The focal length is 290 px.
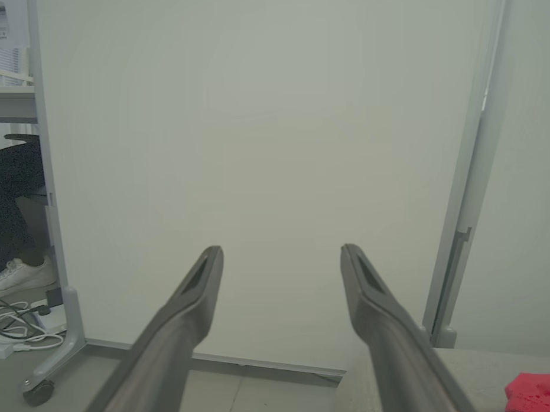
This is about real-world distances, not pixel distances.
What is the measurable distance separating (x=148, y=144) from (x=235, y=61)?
276mm

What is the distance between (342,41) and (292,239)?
1.477ft

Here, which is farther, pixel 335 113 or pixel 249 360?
pixel 249 360

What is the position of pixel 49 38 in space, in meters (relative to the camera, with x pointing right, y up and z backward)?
(-0.515, 0.384, -0.649)

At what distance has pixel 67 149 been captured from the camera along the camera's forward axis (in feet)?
2.328

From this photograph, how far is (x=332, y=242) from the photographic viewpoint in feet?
2.320

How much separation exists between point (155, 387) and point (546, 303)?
0.945m

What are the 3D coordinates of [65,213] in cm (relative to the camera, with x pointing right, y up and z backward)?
(-54.0, -2.1, -75.2)

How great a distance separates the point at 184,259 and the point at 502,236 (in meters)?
0.763

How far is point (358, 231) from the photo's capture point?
695 mm

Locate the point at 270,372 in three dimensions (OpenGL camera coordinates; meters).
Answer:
(-0.013, -0.485, -0.855)

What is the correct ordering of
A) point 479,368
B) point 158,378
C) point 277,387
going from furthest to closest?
point 277,387, point 479,368, point 158,378

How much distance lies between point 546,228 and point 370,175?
425 mm

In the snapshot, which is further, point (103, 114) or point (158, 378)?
point (103, 114)

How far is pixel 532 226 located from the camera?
2.146ft

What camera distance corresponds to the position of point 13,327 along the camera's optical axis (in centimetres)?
97.0

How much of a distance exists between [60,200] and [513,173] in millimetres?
1083

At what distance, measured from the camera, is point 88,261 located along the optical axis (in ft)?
2.556

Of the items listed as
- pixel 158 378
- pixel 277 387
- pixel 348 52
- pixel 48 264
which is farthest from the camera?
pixel 48 264

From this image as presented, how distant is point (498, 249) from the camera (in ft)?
2.214

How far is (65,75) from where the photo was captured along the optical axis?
0.666m

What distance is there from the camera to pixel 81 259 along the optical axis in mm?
780
